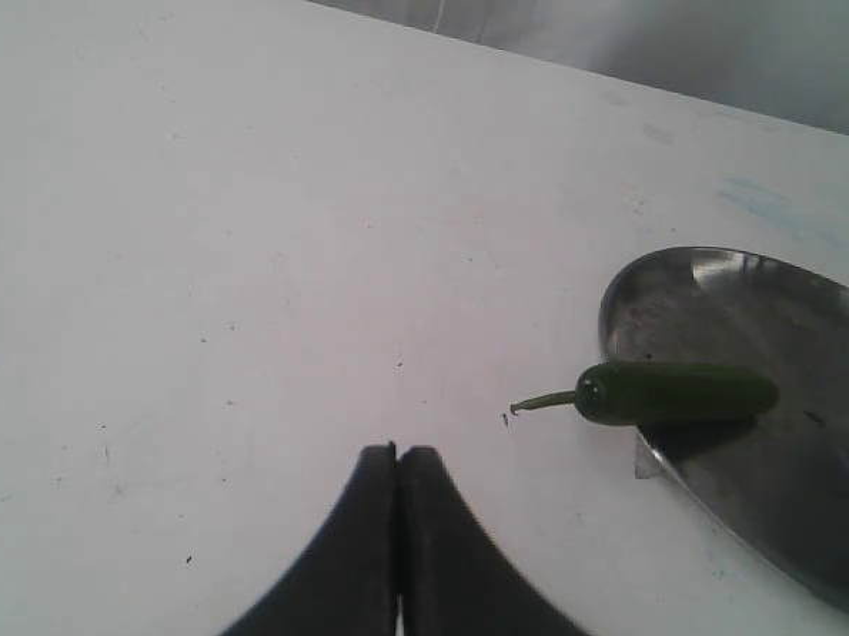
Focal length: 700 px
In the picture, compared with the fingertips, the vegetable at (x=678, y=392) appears higher.
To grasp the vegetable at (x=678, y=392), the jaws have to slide right.
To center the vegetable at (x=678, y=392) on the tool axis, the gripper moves 132 mm to the right and 79 mm down.
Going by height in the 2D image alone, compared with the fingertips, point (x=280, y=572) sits lower.
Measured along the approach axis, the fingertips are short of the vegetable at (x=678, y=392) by 192 mm.
